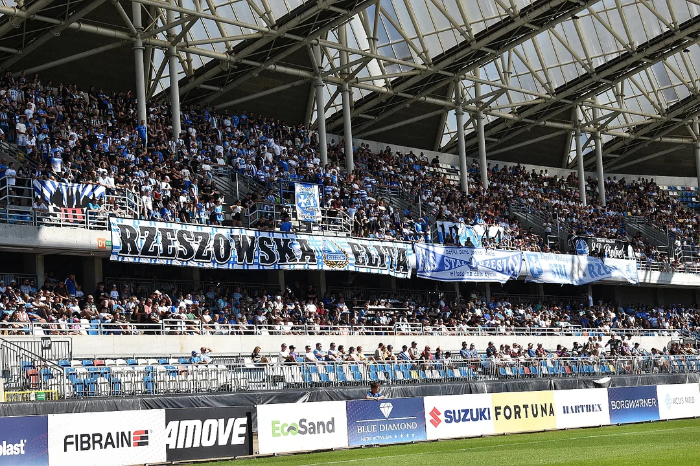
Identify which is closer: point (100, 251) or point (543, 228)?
point (100, 251)

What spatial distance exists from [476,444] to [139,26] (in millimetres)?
22460

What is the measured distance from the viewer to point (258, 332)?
3127 cm

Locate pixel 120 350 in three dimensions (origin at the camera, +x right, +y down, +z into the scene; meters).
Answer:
(-6.59, 3.38, 27.31)

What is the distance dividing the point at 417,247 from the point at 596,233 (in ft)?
49.1

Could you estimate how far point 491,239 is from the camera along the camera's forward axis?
41625 mm

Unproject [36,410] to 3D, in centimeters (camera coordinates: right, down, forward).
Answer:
(-583, 331, 1767)

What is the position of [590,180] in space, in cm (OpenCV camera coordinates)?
(1518, -334, 6006)

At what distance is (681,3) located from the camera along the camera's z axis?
4353 centimetres

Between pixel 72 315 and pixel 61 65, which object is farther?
pixel 61 65

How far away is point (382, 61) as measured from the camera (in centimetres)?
4484

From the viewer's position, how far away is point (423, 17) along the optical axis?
4297 centimetres

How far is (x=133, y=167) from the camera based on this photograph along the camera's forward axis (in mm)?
32000

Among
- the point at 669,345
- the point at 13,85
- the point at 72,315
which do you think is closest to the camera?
the point at 72,315

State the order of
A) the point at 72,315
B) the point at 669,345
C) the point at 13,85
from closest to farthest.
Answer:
the point at 72,315 → the point at 13,85 → the point at 669,345

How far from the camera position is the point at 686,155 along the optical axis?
63.8 m

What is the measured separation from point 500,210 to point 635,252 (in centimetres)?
736

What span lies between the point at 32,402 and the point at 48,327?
871 cm

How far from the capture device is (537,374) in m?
32.3

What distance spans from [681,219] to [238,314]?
35.6m

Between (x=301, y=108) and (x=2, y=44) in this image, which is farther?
(x=301, y=108)

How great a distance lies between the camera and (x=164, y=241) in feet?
99.3

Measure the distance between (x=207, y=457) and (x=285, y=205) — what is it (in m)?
17.0
